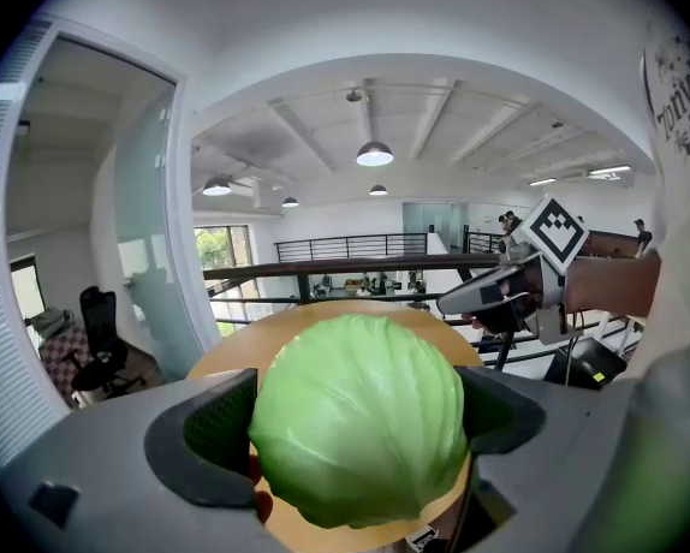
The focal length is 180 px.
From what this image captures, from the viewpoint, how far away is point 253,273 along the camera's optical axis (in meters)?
1.114

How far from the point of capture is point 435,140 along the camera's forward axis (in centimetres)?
401.2

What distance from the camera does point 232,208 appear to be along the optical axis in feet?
15.214

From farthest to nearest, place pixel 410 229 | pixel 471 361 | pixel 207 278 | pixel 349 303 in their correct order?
1. pixel 410 229
2. pixel 207 278
3. pixel 349 303
4. pixel 471 361

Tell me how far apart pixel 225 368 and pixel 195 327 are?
0.731 meters

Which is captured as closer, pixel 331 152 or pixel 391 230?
pixel 331 152

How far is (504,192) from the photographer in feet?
16.714

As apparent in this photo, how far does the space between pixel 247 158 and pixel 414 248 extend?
5959 mm

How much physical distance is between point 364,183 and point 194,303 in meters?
6.259

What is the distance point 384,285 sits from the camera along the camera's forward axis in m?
6.343

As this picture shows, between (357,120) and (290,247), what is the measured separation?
196.75 inches

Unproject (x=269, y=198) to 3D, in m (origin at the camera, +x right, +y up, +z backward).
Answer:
(-1.930, 1.984, -4.307)

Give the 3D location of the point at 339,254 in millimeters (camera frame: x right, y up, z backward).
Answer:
(-209, 848, -6858)

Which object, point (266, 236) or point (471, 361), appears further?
point (266, 236)

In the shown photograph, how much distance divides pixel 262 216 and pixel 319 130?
145.46 inches

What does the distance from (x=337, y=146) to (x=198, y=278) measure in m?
4.977

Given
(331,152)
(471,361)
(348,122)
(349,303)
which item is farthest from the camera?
(331,152)

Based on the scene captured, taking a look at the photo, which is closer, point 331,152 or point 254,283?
point 331,152

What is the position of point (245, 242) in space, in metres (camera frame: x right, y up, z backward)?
(-3.639, 1.264, -6.213)

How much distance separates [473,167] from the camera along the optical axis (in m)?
5.089

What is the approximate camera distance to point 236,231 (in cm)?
575.8

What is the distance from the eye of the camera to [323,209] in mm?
6445

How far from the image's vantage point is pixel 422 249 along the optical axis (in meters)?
6.308
